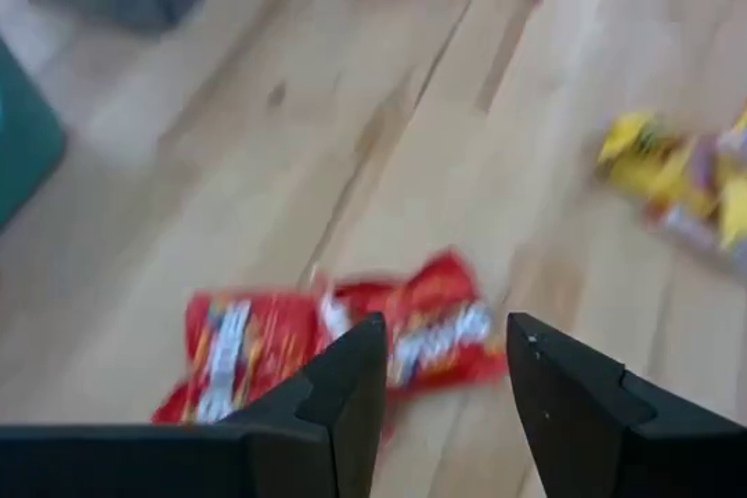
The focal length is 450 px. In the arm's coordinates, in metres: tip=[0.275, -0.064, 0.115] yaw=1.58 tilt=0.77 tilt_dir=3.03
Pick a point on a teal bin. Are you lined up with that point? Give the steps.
Teal bin: at (11, 130)
Where the gripper would land if lowered vertically: (406, 386)
Gap right in the picture ≈ -0.195 m
Gap up in the picture ≈ 0.115 m
Picture right, in the arm's axes = (cos(yaw), sin(yaw)) = (cos(1.58), sin(1.58)) = (-0.009, 1.000)
Picture up, in the arm's axes = (-sin(yaw), cos(yaw)) = (-1.000, -0.009)
Move = gap right × picture right + gap up × picture up = -0.195 × (-0.009, 1.000) + 0.115 × (-1.000, -0.009) = (-0.113, -0.196) m
Target = tip + move = (0.275, -0.064) + (-0.113, -0.196) = (0.162, -0.260) m
Distance to move = √((-0.113)² + (-0.196)²) = 0.226 m
Lined up (within 0.02 m)? 0.226 ≥ 0.02, so no
